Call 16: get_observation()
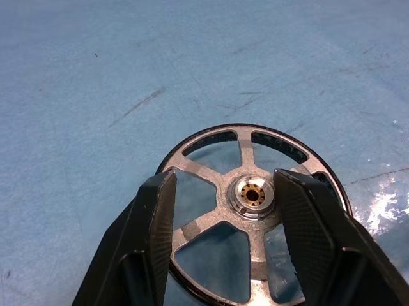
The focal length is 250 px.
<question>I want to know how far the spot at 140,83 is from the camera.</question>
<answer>It's about 19.0 cm away.</answer>
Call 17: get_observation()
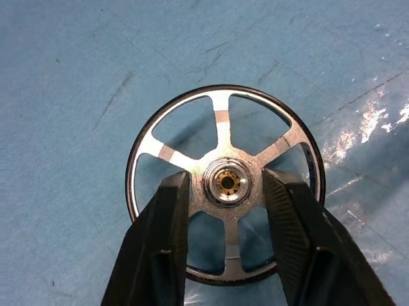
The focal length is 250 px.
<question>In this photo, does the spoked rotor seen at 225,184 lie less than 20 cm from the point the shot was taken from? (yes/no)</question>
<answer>Yes.</answer>
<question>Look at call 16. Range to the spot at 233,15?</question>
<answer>It's roughly 25.0 cm from the lens.</answer>
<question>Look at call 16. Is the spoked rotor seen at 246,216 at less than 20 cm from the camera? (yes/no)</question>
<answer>Yes.</answer>
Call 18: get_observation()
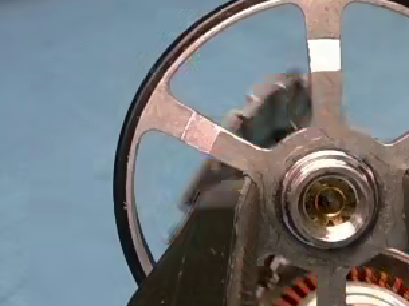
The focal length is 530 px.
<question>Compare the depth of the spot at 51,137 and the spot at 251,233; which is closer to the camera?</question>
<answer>That would be the spot at 251,233.</answer>
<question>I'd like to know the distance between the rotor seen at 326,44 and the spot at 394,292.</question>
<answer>Roughly 13.1 cm.</answer>
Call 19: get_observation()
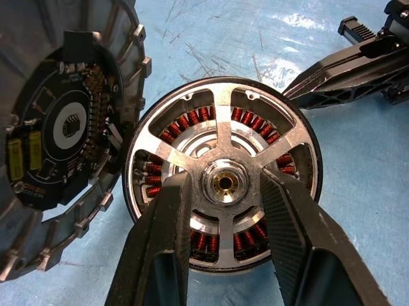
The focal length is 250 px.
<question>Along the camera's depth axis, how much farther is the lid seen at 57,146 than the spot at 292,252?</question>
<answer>2.4 cm.</answer>
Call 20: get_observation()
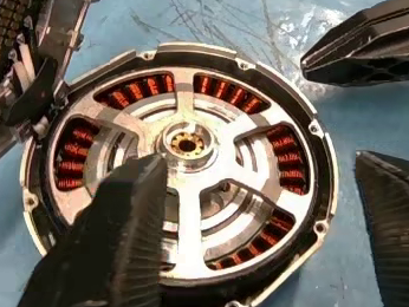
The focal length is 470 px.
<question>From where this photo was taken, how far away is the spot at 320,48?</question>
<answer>18.3 cm or so.</answer>
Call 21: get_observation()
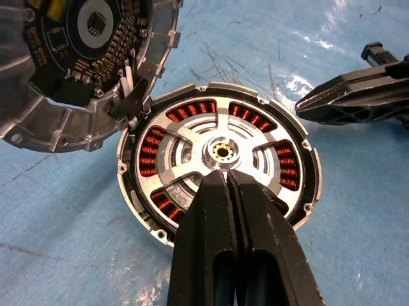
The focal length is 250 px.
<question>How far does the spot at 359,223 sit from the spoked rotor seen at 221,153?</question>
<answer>It's about 9.7 cm.</answer>
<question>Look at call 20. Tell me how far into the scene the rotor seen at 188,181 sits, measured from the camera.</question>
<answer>The camera is 14.3 cm from the rotor seen at 188,181.</answer>
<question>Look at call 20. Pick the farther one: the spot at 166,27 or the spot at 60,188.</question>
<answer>The farther one is the spot at 166,27.</answer>
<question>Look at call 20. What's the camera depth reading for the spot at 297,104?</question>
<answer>About 15.8 cm.</answer>
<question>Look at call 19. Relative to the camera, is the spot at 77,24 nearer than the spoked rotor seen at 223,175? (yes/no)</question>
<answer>Yes.</answer>
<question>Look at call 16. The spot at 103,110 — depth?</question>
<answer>Looks like 17.5 cm.</answer>
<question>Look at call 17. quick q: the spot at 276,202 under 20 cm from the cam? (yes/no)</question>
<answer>Yes.</answer>
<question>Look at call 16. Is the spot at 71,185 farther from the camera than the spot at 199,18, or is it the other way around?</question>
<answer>the spot at 199,18</answer>
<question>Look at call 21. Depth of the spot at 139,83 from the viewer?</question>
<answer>11.5 cm, roughly.</answer>
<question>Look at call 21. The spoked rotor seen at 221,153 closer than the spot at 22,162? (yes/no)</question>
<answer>Yes.</answer>
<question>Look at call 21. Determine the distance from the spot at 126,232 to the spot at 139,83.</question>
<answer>I get 7.5 cm.</answer>
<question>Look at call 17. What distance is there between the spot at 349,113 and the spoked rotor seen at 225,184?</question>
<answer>The distance is about 8.0 cm.</answer>
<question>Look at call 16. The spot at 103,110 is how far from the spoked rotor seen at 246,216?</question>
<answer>approx 12.9 cm</answer>
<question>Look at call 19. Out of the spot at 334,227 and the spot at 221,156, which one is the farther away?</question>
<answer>I'd go with the spot at 221,156.</answer>
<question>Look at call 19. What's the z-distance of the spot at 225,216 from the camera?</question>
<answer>Around 10.4 cm.</answer>
